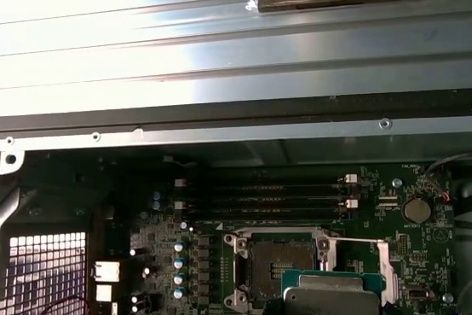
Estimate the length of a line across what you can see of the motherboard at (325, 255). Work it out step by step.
Actual size ≈ 27.9 cm
Endpoints: (131, 265), (453, 250)
Size in pixels = √((453 - 131)² + (265 - 250)²) = 322 px
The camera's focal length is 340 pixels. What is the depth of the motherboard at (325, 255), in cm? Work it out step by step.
Depth = focal length × actual size / size in pixels = 340 × 27.9 / 322 = 29.5 cm
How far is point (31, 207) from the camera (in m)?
0.207
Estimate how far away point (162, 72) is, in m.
0.350
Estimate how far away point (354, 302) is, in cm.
14.8
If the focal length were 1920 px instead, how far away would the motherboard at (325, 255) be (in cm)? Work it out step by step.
Depth = focal length × actual size / size in pixels = 1920 × 27.9 / 322 = 166.4 cm
